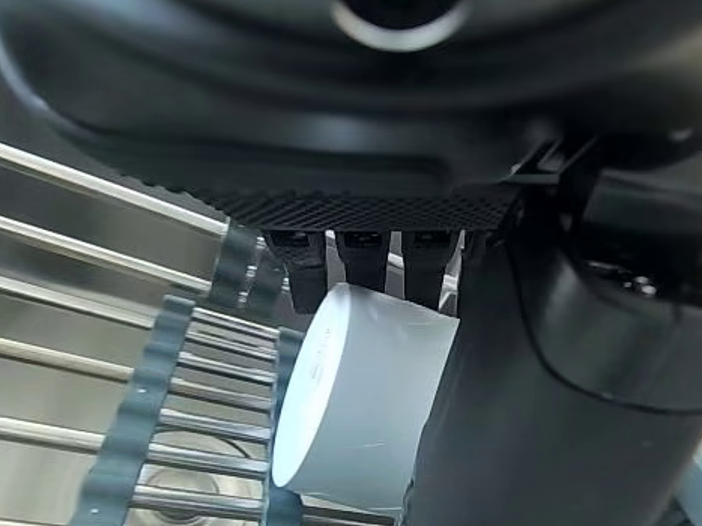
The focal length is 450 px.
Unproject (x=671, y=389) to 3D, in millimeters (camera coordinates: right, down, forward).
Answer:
(34, 14, 45)

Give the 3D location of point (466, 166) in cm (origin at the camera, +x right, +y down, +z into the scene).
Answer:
(1.4, -1.2, 5.6)

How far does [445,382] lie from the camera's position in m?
0.07

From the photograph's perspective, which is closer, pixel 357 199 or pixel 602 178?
pixel 602 178

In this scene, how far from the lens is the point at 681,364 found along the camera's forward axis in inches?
1.72

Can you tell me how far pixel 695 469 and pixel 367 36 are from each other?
18.4 centimetres

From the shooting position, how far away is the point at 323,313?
160 mm

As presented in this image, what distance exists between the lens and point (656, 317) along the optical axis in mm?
42

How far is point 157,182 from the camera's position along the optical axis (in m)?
0.07

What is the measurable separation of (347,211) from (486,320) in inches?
1.85

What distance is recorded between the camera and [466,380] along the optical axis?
59mm

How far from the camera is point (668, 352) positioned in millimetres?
43

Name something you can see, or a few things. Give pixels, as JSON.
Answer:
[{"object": "rack", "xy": [122, 460]}]

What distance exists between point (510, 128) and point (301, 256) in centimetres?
10.8

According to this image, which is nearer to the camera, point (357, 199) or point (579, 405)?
point (579, 405)

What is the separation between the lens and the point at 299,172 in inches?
2.37
